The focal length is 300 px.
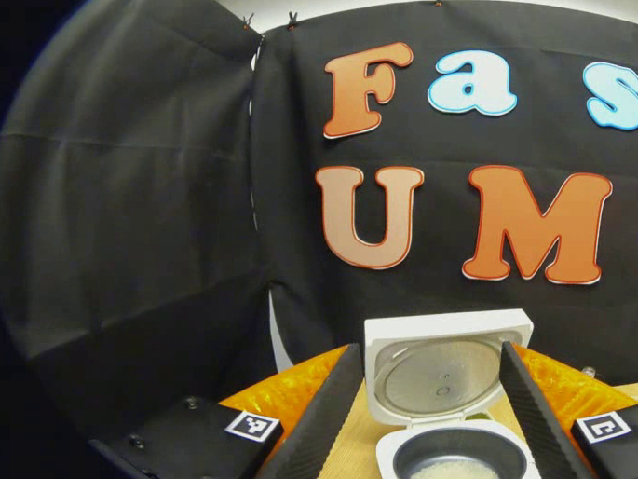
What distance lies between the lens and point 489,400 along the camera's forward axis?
35.8 centimetres

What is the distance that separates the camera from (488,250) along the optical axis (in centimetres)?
61.4

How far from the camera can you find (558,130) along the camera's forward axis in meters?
0.486

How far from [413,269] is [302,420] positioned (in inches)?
27.30

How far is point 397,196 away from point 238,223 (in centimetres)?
48.9

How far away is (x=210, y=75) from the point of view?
2.452 ft

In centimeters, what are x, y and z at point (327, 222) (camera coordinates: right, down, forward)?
(2.3, -5.5, 85.7)

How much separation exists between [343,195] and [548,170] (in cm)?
53.9

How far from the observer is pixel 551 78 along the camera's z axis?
0.468m

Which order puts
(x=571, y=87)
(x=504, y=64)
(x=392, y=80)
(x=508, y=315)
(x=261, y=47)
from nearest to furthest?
(x=508, y=315) < (x=571, y=87) < (x=504, y=64) < (x=392, y=80) < (x=261, y=47)

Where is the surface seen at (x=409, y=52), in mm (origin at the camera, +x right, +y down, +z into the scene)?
(201, -596, 658)

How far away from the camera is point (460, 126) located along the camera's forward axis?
61.4cm

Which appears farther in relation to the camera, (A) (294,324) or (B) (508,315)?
(A) (294,324)

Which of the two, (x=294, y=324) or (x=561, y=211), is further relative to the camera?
(x=294, y=324)

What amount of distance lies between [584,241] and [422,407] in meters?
0.558

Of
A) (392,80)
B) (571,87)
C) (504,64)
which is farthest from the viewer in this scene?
(392,80)

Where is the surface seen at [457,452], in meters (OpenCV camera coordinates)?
(0.204, 0.467, 0.384)

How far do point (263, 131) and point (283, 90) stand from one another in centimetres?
17.0

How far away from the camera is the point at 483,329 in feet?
1.019

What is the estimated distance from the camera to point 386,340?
320 millimetres

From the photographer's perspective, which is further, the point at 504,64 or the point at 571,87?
the point at 504,64

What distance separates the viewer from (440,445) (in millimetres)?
390

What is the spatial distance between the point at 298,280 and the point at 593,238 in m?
0.865
